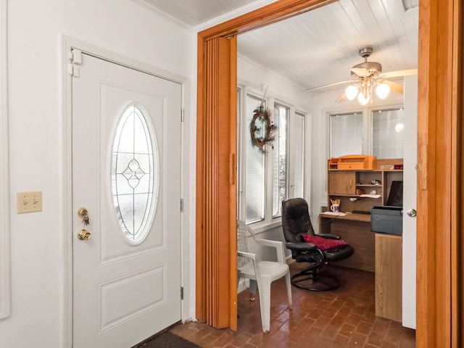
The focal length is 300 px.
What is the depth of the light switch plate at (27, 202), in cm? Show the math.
Opposite edges: (16, 202), (42, 202)
Real size ≈ 14.0 cm
Size in the image = 42 - 16 = 26 px
Depth = focal length × real size / size in the image = 300 × 14.0 / 26 = 161.5 cm
